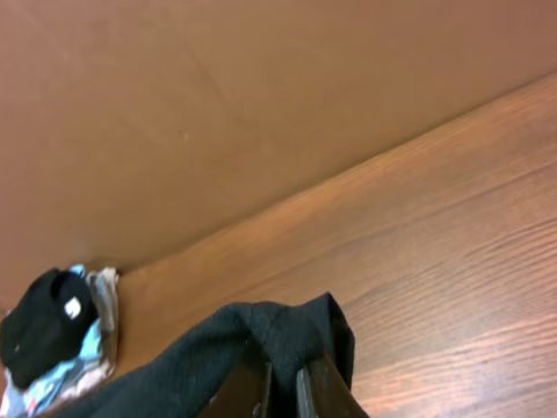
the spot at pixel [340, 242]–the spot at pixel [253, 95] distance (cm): 30
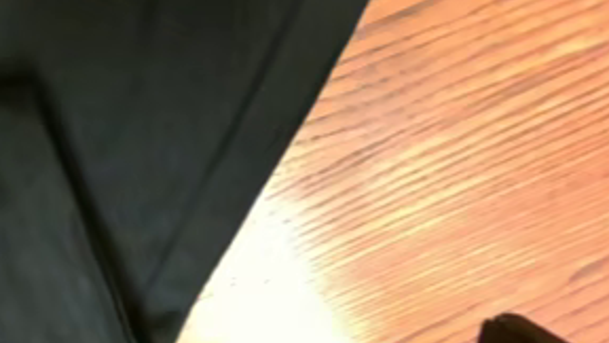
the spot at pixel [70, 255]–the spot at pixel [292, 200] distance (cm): 8
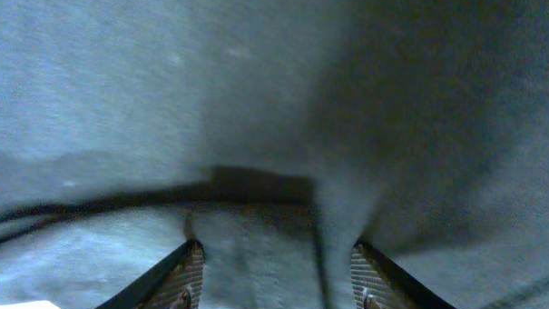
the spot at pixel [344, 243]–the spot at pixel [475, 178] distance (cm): 4
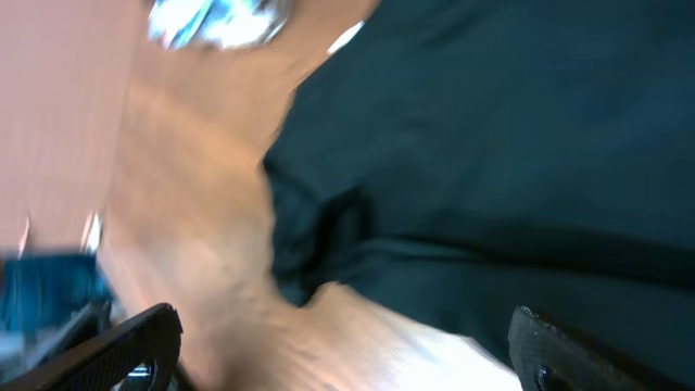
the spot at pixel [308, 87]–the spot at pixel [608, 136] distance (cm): 27
